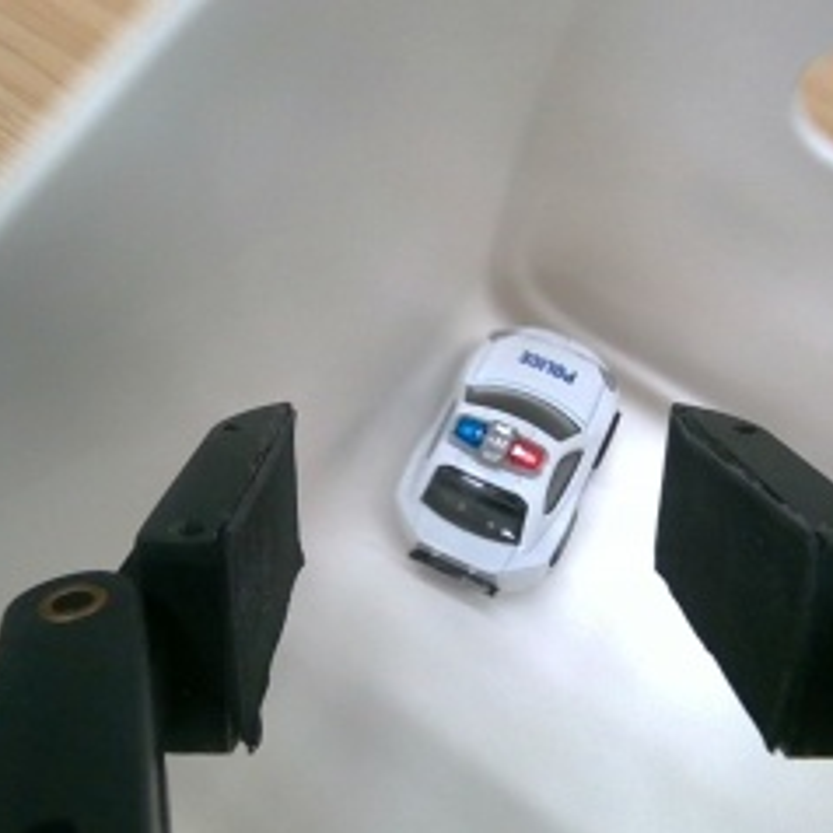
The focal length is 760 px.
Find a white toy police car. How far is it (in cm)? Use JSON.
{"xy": [502, 467], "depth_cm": 17.3}
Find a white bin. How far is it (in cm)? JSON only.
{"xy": [341, 183], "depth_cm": 11.4}
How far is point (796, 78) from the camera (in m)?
0.110
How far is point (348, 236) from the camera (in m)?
0.127
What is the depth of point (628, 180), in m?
0.147
